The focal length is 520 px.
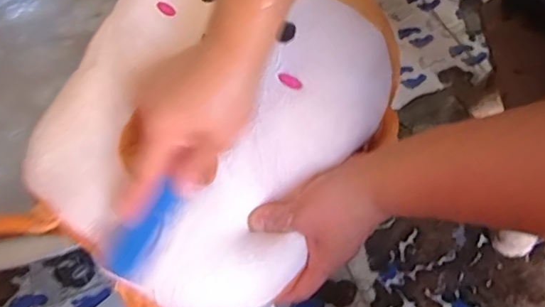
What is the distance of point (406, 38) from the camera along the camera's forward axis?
729 millimetres

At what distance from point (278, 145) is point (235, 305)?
4.73 inches

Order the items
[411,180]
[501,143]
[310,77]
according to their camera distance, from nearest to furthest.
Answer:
1. [501,143]
2. [411,180]
3. [310,77]

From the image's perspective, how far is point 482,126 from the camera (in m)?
0.297

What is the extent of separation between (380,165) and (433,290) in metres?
0.256

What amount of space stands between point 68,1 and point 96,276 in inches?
14.71

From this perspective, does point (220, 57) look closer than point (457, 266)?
Yes

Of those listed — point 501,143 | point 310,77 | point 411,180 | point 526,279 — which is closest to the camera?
point 501,143

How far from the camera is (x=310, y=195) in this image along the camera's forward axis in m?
0.368

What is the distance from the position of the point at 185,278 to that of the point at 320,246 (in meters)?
0.099

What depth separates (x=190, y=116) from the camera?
0.342m

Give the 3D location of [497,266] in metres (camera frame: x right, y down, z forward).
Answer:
(0.242, 0.120, 0.546)

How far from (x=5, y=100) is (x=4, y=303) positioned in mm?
222

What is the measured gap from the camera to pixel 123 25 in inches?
17.63

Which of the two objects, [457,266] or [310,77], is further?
[457,266]

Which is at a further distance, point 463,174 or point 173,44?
point 173,44

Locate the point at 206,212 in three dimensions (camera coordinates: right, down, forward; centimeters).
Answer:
(-4.7, 4.2, 39.0)

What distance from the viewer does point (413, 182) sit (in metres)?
0.316

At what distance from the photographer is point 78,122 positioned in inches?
17.28

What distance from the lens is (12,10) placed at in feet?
2.314

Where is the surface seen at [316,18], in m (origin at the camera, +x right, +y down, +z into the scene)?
(0.035, -0.106, 0.392)

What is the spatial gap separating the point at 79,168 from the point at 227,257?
140mm

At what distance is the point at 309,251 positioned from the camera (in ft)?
1.281
